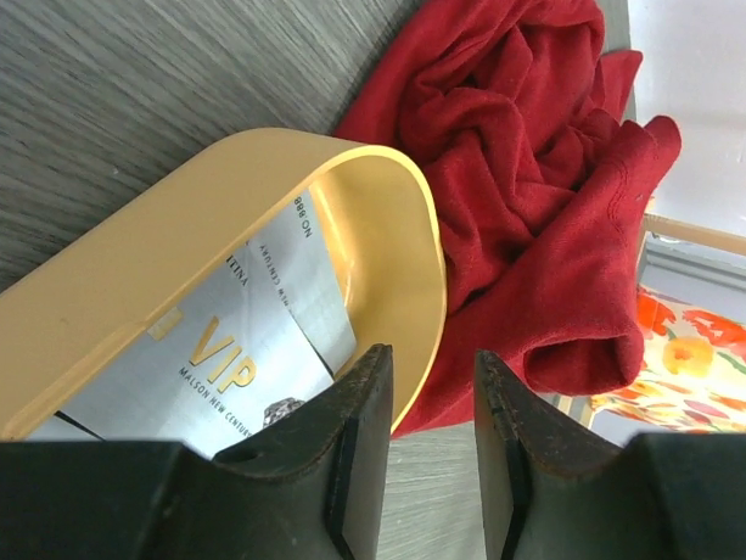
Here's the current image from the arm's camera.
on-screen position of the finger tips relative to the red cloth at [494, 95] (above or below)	Below
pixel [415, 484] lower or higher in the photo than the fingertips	Lower
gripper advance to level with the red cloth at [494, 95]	7.4 cm
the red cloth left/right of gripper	Right
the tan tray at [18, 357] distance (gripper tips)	9.2 cm
